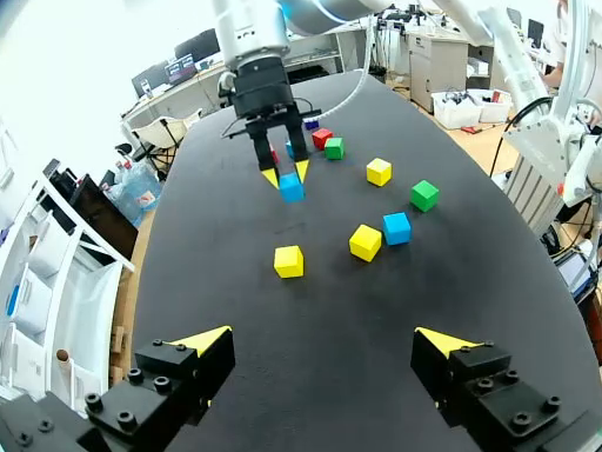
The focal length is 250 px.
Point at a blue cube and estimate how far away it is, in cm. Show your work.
Location: (398, 230)
Edges: (395, 213), (399, 244)
Apparent size = √((399 - 395)² + (244 - 213)²) = 31 px
True size ≈ 4.0 cm
Distance = focal length · true size / apparent size = 250 · 4.0 / 31 = 32.3 cm
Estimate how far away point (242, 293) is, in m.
0.326
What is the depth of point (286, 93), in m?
0.268
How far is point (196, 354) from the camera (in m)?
0.081
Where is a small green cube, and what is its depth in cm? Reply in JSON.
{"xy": [335, 146], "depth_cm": 43.5}
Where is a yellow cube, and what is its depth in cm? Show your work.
Location: (366, 238)
Edges: (358, 256), (372, 228)
Apparent size = √((372 - 358)² + (256 - 228)²) = 31 px
True size ≈ 3.9 cm
Distance = focal length · true size / apparent size = 250 · 3.9 / 31 = 31.5 cm
